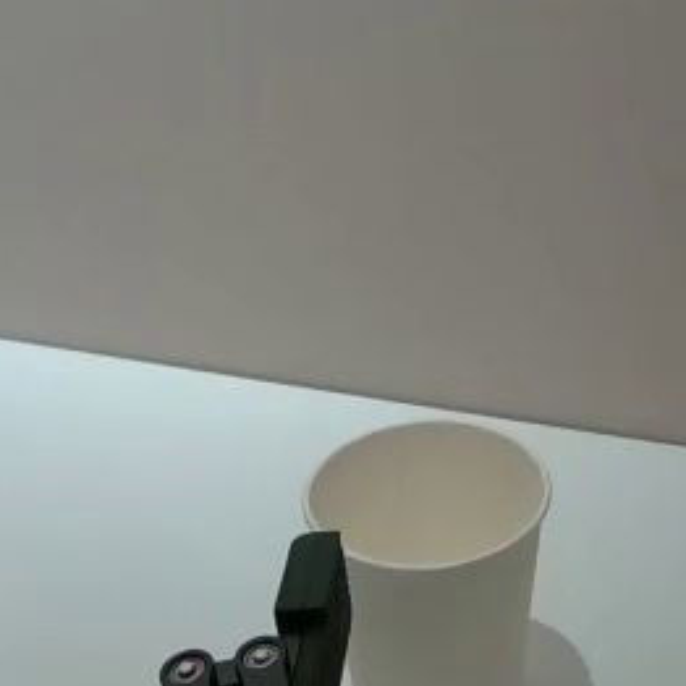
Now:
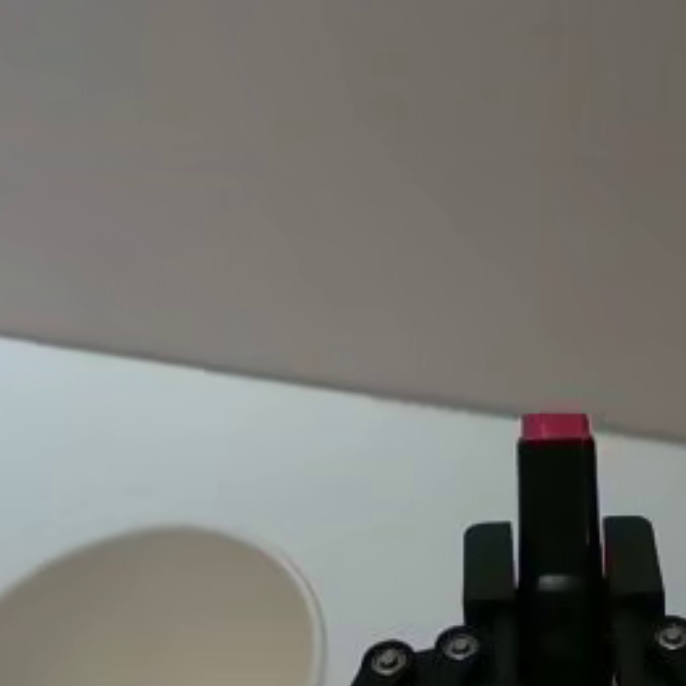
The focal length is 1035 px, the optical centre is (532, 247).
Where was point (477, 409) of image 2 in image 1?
[591, 430]
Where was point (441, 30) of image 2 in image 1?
[587, 132]
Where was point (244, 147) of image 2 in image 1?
[433, 218]
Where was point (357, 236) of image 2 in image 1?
[510, 287]
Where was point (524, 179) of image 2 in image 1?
[640, 241]
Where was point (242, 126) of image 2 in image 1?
[433, 203]
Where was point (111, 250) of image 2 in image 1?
[317, 299]
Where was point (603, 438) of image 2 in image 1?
out of view
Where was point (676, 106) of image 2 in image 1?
out of view
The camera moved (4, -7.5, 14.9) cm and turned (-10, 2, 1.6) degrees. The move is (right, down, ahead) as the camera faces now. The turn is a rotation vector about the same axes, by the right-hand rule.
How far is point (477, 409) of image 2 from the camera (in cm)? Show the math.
Same point in image 1: (591, 430)
Lens distortion: small
With the camera's turn undone = (591, 430) rotated by (10, -2, -1.6) degrees = (557, 246)
Disparity in y = 246 - 409 = -163 px
Pixels from centre = 246 - 247 = -1 px
Depth = (focal length · move down - pixels from centre · move ahead) / disparity = (1035 · (-7.5) - (-1) · 14.9) / (-163) = (-7762.5 - (-14.9)) / (-163) = -7747.6 / (-163) = 47.5 cm
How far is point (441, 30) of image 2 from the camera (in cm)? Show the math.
Same point in image 1: (587, 132)
Lens distortion: small
With the camera's turn undone = (587, 132) rotated by (10, -2, -1.6) degrees = (546, -57)
Disparity in x = 546 - 441 = 105 px
Pixels from centre = 546 - 532 = 14 px
Depth = (focal length · move right - pixels from centre · move ahead) / disparity = (1035 · 4 - 14 · 14.9) / 105 = (4140 - 208.6) / 105 = 3931.4 / 105 = 37.4 cm
